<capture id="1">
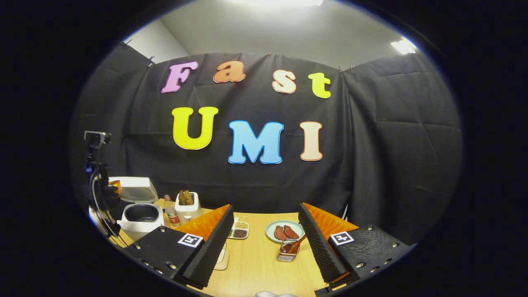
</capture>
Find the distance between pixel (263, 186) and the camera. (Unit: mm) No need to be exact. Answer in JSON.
{"estimate_mm": 840}

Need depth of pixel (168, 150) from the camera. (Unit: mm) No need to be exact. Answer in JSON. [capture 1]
{"estimate_mm": 723}

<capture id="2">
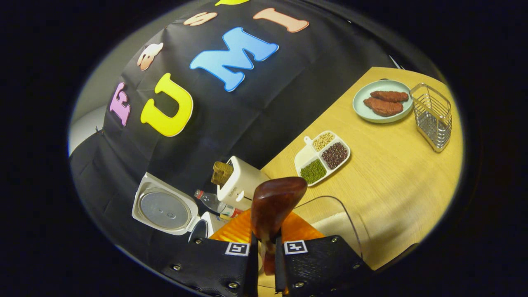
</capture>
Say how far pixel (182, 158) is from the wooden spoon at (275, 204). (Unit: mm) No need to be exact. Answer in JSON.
{"estimate_mm": 694}

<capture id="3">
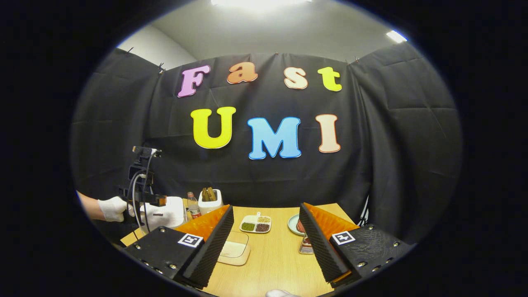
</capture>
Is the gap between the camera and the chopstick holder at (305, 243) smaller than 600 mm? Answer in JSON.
{"estimate": true}

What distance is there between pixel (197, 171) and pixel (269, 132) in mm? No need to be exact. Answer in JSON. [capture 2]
{"estimate_mm": 445}

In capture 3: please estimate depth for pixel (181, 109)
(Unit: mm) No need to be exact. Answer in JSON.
{"estimate_mm": 822}

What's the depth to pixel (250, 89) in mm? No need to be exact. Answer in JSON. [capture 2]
{"estimate_mm": 501}

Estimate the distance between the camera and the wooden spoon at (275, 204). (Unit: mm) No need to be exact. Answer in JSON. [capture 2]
{"estimate_mm": 69}

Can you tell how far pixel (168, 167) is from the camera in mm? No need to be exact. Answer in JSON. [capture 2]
{"estimate_mm": 612}

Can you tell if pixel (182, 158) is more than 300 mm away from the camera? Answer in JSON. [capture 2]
{"estimate": true}

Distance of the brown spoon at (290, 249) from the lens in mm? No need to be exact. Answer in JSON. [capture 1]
{"estimate_mm": 372}

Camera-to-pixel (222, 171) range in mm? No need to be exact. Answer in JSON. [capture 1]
{"estimate_mm": 797}

